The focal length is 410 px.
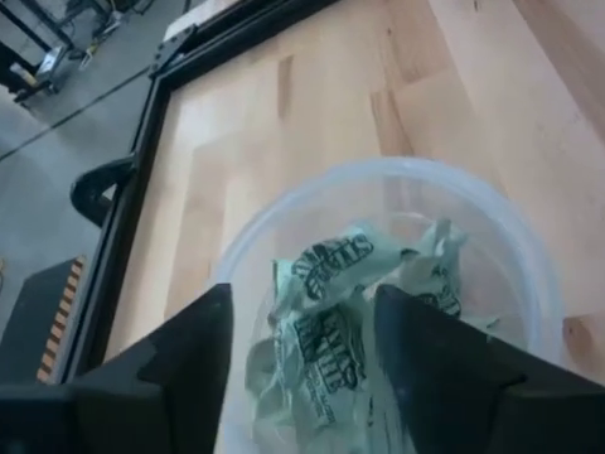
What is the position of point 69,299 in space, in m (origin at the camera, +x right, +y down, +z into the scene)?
(-1.069, 0.333, 1.782)

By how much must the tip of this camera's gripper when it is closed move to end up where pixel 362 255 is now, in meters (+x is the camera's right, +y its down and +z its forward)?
(0.017, -0.012, 0.015)

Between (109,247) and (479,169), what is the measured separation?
0.272m

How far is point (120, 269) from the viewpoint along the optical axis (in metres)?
0.315

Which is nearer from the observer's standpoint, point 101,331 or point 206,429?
point 206,429

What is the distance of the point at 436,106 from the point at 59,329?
191.6cm

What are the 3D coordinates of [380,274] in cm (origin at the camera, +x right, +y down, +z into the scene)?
(2.3, 1.4, 12.3)

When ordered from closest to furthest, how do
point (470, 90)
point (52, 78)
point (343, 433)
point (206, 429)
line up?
1. point (206, 429)
2. point (343, 433)
3. point (470, 90)
4. point (52, 78)

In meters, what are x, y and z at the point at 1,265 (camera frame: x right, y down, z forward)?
(-1.841, 0.234, 2.333)

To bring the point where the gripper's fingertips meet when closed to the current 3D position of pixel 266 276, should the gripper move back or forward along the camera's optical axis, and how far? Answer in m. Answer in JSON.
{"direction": "forward", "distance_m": 0.048}

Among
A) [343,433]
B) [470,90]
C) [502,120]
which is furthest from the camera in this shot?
[470,90]

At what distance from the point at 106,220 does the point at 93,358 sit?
0.393ft

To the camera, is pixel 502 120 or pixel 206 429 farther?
pixel 502 120

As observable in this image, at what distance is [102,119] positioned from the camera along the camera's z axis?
2.722 meters

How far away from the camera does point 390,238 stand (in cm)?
12.9

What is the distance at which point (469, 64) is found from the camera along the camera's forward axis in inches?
10.31

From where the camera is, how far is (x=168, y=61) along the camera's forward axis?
439 millimetres

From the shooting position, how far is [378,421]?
0.384ft

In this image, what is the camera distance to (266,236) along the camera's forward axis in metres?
0.155

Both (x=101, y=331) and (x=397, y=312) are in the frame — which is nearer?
(x=397, y=312)

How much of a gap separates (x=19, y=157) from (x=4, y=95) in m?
1.525

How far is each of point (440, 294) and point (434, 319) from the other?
35 millimetres

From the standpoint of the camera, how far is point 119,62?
10.239 feet

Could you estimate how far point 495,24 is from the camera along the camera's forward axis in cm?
27.0

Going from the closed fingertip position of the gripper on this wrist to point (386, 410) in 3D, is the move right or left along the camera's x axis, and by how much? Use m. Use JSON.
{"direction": "right", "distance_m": 0.023}

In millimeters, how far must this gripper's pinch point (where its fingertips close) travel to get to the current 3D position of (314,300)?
14

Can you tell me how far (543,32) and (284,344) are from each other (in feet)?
0.797
